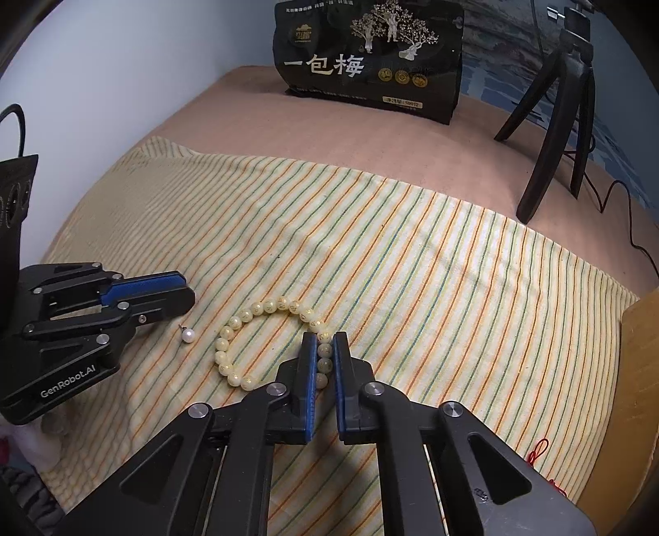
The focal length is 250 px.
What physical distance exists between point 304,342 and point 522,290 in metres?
0.133

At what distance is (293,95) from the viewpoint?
29.0cm

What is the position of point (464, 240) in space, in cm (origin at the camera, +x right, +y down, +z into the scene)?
(8.9, -2.1, 14.2)

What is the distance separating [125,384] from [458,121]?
1.323 ft

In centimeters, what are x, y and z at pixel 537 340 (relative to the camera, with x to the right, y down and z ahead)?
(12.4, 3.9, 10.4)

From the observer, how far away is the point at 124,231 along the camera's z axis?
0.624 feet

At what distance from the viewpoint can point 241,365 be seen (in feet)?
0.400

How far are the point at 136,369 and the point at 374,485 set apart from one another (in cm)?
15.5

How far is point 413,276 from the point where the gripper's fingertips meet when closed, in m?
0.060

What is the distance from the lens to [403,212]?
0.158 m

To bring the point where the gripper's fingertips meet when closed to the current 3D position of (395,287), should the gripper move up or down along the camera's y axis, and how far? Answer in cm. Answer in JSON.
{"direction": "up", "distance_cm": 2.9}

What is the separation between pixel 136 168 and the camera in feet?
0.815

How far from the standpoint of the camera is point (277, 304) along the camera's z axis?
5.37 inches

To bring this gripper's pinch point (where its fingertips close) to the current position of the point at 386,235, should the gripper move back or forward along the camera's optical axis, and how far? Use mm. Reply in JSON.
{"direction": "forward", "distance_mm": 22}

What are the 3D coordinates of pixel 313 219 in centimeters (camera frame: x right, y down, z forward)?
(-0.7, -3.5, 16.4)

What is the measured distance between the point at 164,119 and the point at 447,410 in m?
0.543

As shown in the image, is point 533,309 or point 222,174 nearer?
point 533,309

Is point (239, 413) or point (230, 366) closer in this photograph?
point (239, 413)

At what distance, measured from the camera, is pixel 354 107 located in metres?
0.252

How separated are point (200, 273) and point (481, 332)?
17.3 cm

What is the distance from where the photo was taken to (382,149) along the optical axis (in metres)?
0.202

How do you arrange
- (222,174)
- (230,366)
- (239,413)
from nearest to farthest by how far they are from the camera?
(239,413) < (230,366) < (222,174)

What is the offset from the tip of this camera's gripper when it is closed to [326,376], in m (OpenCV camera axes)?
(0.000, 0.013, -0.014)

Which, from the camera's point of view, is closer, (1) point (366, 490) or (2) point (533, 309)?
(1) point (366, 490)

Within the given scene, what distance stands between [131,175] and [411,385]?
373 millimetres

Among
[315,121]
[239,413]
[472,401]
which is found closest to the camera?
[239,413]

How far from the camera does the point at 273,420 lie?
0.218ft
